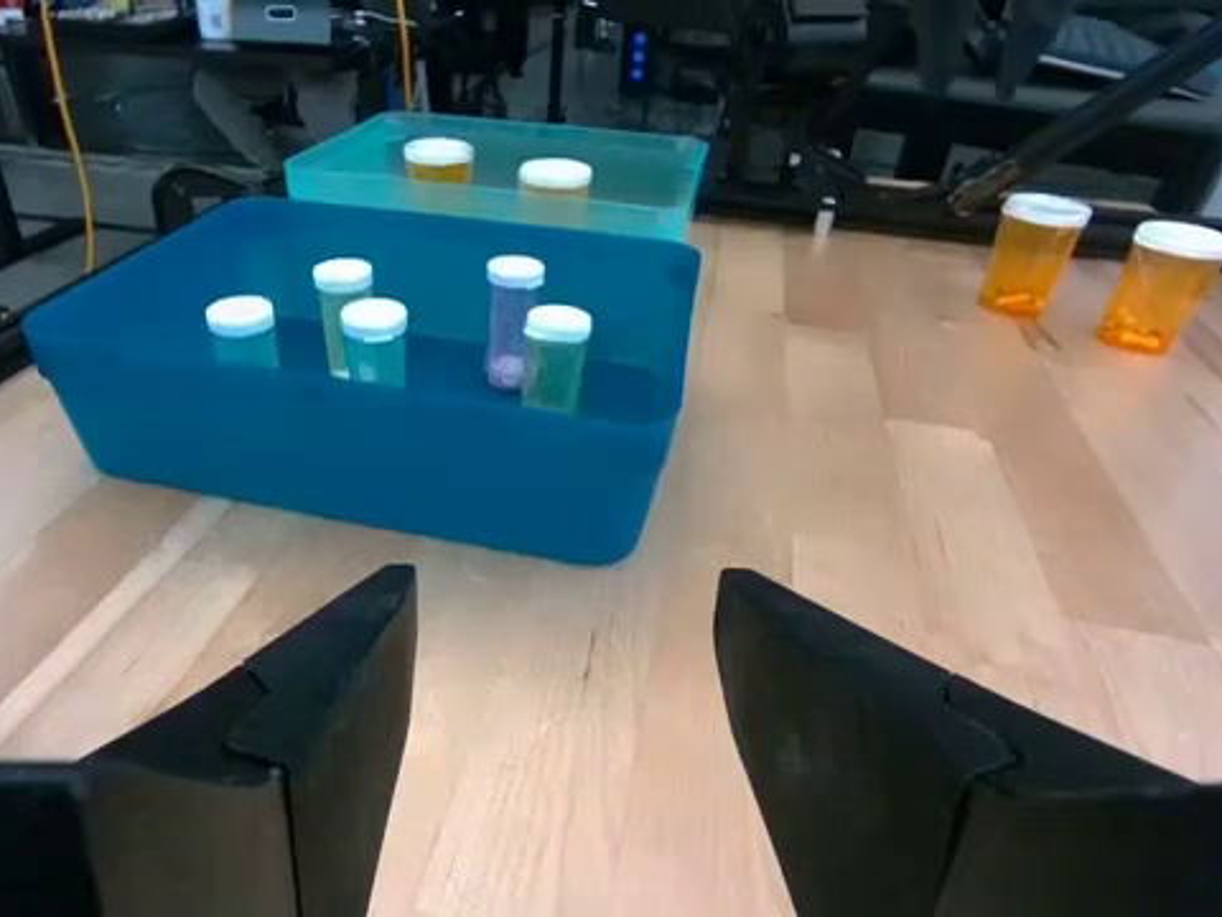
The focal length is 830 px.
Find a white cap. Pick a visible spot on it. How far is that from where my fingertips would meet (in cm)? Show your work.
Where the fingertips would meet: at (569, 611), depth: about 11.0 cm
White cap: at (240, 317), depth: about 33.8 cm
Forward = object depth - fingertip depth = 33.8 - 11.0 = 22.8 cm
Right of the fingertips: about -11.4 cm
Down from the fingertips: about -8.1 cm
Straight-line distance = sqrt(forward^2 + right^2 + down^2) = sqrt(22.8^2 + (-11.4)^2 + (-8.1)^2) = 26.7 cm
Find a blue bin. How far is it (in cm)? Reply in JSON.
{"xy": [431, 459], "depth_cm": 30.0}
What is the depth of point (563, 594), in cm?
30.4
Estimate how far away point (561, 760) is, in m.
0.245
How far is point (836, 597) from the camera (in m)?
0.306
